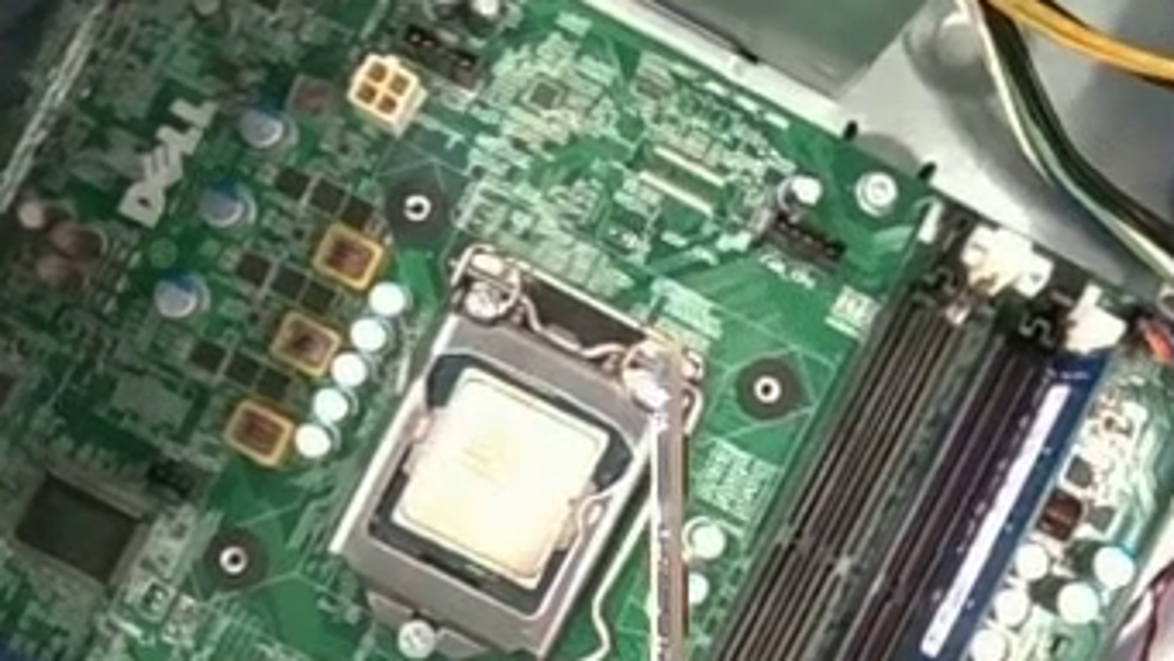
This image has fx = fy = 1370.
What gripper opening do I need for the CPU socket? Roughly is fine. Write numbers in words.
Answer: two inches
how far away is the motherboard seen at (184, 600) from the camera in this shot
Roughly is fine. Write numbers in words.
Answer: ten inches
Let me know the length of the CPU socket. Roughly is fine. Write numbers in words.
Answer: three inches
